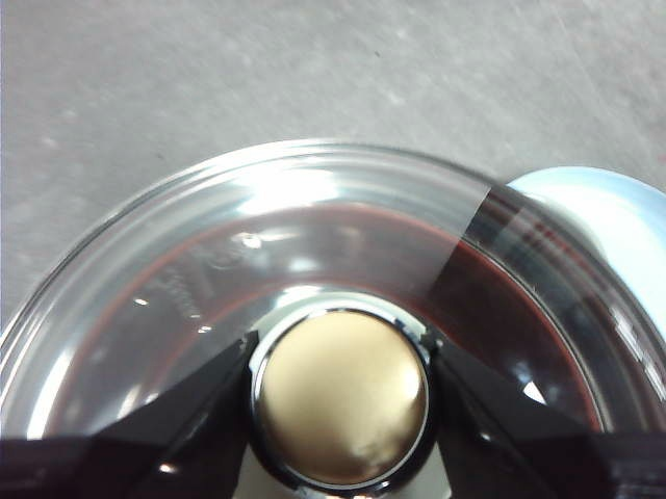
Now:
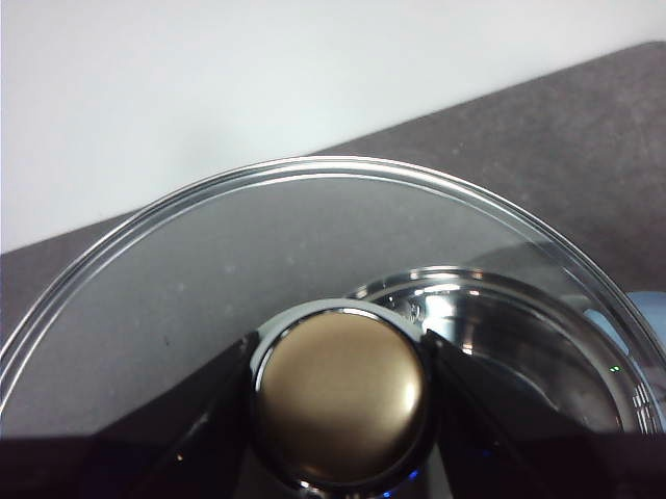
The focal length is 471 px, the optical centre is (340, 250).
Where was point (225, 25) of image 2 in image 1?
out of view
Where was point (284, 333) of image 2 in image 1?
moved
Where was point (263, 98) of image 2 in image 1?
out of view
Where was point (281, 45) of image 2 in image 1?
out of view
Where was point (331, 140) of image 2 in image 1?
out of view
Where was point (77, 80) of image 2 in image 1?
out of view
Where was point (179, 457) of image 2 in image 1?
on the gripper
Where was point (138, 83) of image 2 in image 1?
out of view
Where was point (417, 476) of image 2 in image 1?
moved
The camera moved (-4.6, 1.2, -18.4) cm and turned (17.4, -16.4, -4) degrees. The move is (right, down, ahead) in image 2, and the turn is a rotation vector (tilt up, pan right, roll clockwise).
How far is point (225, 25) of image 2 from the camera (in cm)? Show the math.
Same point in image 1: out of view, so can't triangulate
Depth ≈ 64.0 cm
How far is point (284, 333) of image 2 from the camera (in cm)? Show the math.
Same point in image 1: it moved, so can't triangulate
Depth ≈ 11.2 cm
